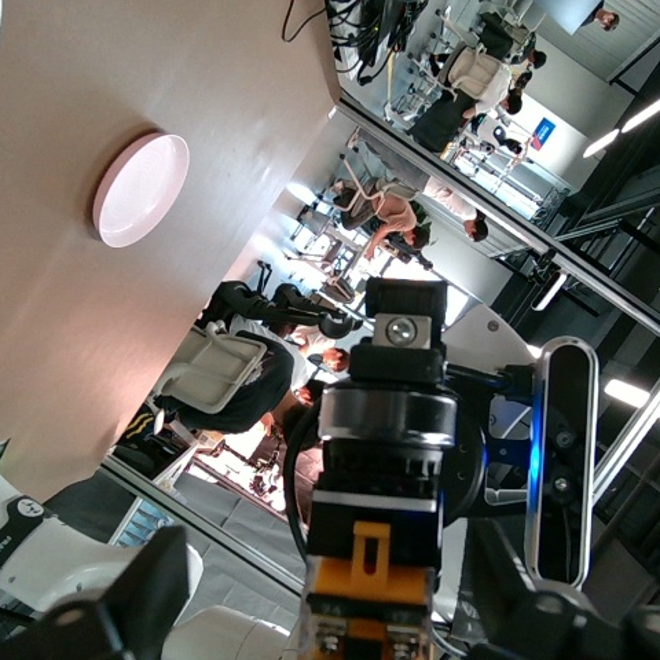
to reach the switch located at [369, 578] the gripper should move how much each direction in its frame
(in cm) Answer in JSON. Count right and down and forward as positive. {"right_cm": 1.1, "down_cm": 0.0, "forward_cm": -2.3}
